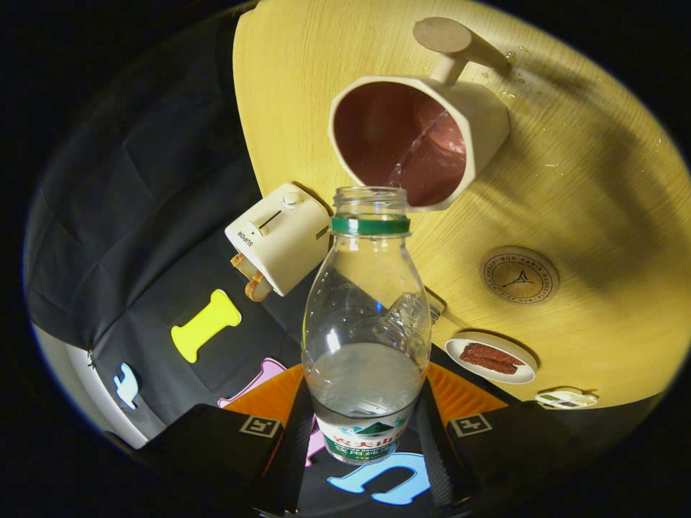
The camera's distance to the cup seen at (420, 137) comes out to 163 millimetres.
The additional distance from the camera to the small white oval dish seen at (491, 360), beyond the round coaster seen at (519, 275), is 164 millimetres.
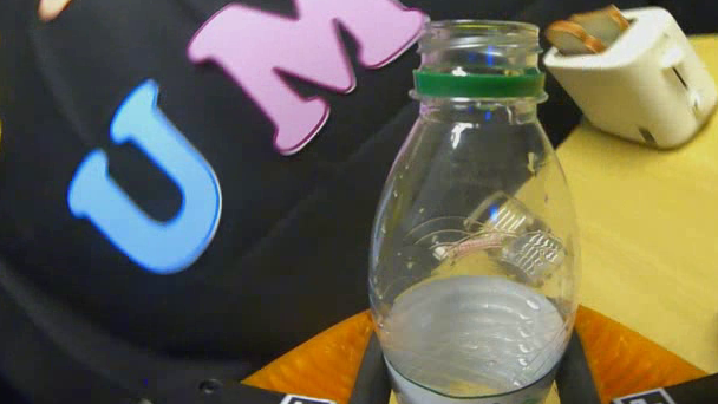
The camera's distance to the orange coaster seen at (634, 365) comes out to 81 millimetres.
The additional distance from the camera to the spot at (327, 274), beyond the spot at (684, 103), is 381 millimetres.
